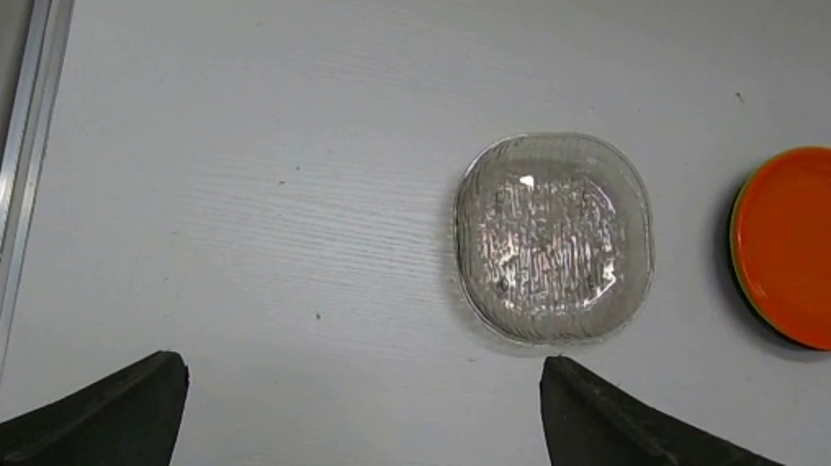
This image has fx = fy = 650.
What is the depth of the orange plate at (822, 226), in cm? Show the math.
Physical size: about 15.2 cm
Opposite edges: (823, 147), (823, 349)
Size in pixels = 349 - 147 = 202 px
Depth = focal length * physical size / size in pixels = 650 * 15.2 / 202 = 48.9 cm
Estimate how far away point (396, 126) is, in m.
0.461
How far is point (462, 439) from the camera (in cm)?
43.8
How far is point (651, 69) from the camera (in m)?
0.496
